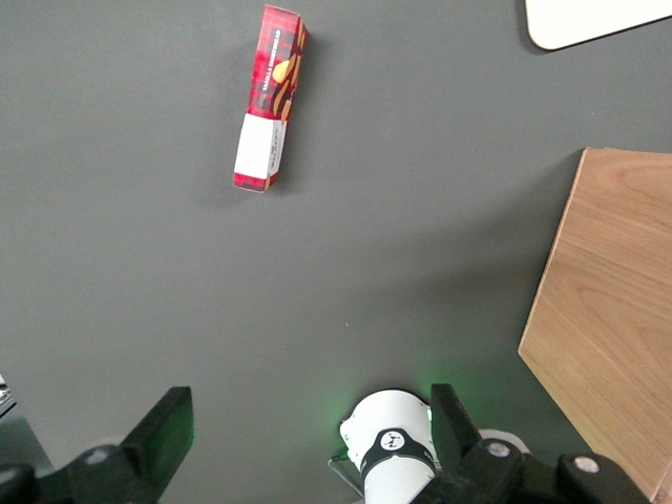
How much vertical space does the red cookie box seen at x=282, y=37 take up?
3.7 inches

